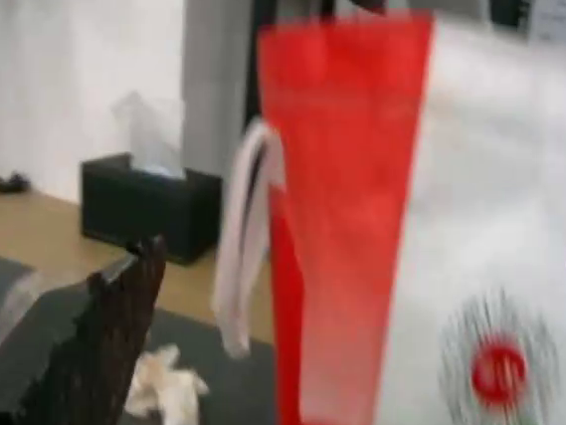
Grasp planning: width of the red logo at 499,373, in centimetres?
I'd put it at 2.1 centimetres.
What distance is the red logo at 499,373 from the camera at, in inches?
Its depth is about 7.5 inches.
